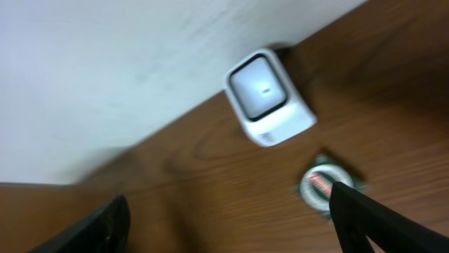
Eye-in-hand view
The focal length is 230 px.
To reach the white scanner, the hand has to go right.
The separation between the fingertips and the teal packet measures 10.2in.
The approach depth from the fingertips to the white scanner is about 8.4in.
